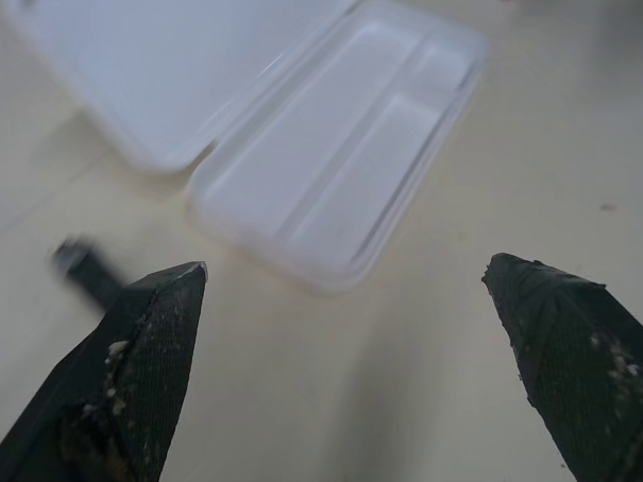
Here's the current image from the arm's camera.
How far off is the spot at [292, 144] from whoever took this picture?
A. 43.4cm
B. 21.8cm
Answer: B. 21.8cm
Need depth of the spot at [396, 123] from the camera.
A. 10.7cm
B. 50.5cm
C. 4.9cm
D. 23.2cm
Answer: D. 23.2cm
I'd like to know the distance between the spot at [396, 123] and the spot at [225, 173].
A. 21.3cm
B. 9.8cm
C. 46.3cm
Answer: B. 9.8cm
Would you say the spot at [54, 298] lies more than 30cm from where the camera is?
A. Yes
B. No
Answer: B. No
